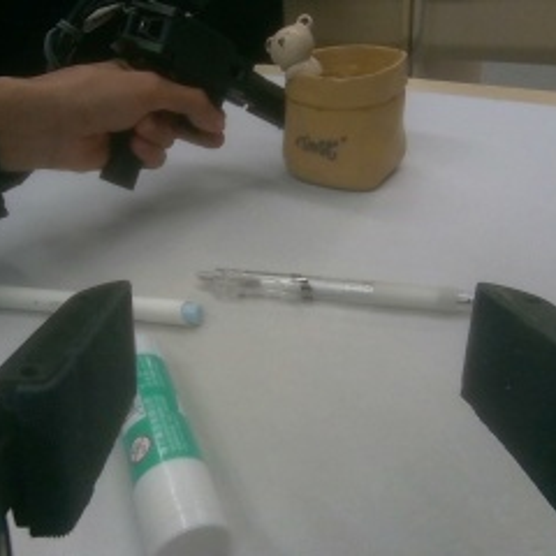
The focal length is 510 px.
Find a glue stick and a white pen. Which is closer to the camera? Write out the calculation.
Glue stick: at (174, 496), depth ≈ 15.5 cm
White pen: at (232, 283), depth ≈ 27.4 cm
Depths: 15.5 < 27.4
Closer: glue stick
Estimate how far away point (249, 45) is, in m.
1.464
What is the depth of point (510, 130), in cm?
38.9
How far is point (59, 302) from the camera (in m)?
0.274
